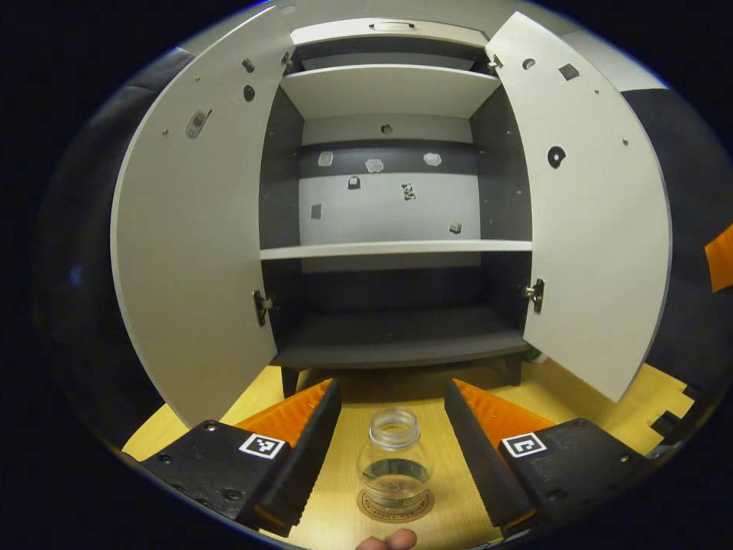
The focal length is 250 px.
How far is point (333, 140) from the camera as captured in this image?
1.842 feet

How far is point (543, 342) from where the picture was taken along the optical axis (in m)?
0.291

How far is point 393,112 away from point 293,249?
54.1cm

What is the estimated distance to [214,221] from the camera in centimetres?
24.0

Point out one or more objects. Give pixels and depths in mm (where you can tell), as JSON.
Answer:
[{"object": "wooden tabletop", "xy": [583, 386]}, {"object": "round coaster", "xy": [395, 516]}, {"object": "bottle", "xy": [394, 459]}, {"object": "cabinet", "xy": [393, 160], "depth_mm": 566}]

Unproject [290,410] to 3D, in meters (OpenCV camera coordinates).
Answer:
(-0.041, 0.079, 0.104)

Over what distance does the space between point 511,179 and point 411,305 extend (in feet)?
1.305

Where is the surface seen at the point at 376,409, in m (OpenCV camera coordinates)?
(0.011, 0.271, 0.373)

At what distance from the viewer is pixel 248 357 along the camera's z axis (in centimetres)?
29.5

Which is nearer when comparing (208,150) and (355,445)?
(208,150)

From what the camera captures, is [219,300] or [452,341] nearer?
[219,300]

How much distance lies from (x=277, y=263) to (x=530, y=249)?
43.7 cm

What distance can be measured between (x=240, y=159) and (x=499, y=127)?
519 millimetres

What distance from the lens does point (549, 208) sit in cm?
27.7

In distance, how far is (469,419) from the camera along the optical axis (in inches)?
3.61

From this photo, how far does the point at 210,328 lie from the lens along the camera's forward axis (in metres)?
0.227

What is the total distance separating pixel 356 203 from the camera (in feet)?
1.935

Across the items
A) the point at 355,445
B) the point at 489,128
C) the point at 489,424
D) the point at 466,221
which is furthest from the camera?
the point at 466,221
